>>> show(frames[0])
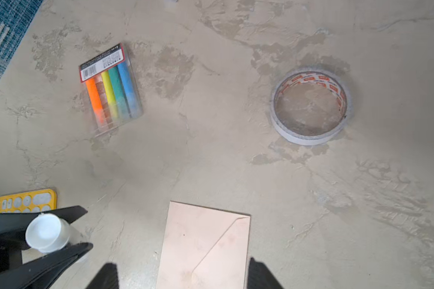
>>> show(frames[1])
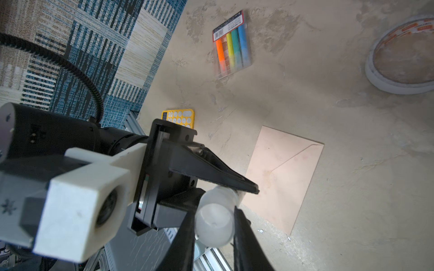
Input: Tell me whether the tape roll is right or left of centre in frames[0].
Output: right
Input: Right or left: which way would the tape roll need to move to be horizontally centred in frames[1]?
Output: left
